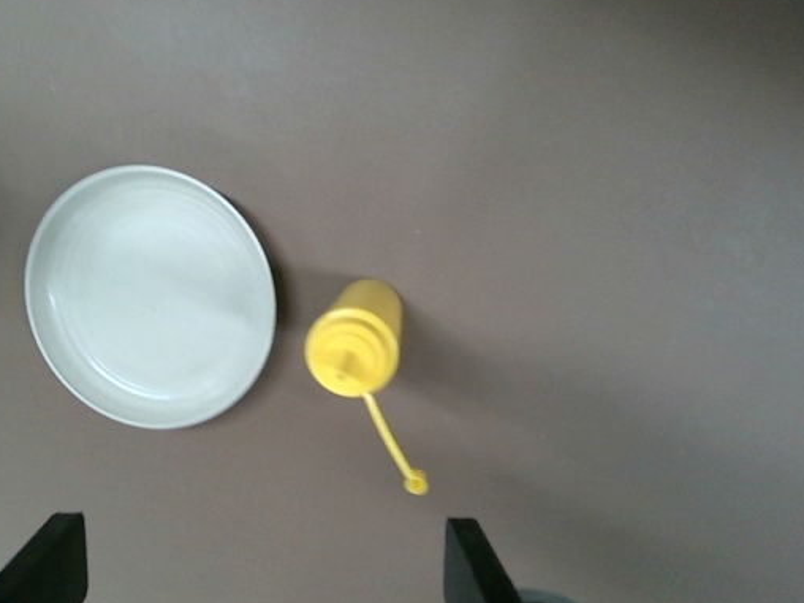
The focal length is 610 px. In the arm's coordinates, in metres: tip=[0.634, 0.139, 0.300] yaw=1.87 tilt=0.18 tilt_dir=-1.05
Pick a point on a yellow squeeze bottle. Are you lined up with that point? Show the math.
Yellow squeeze bottle: pixel (352, 344)
Where the gripper would land: (338, 382)
Error right in the image ≈ 0.007 m
Error up in the image ≈ 0.020 m
Image right, in the arm's axes = (cos(yaw), sin(yaw)) = (cos(1.87), sin(1.87)) = (-0.295, 0.956)
Image up, in the arm's axes = (-sin(yaw), cos(yaw)) = (-0.956, -0.295)
Move = error right × image right + error up × image up = 0.007 × (-0.295, 0.956) + 0.020 × (-0.956, -0.295) = (-0.021, 0.001) m
Goal = tip + move = (0.634, 0.139) + (-0.021, 0.001) = (0.613, 0.140) m
Length of the move = √((-0.021)² + 0.001²) = 0.021 m
Lined up (within 0.02 m)? 0.021 ≥ 0.02, so no
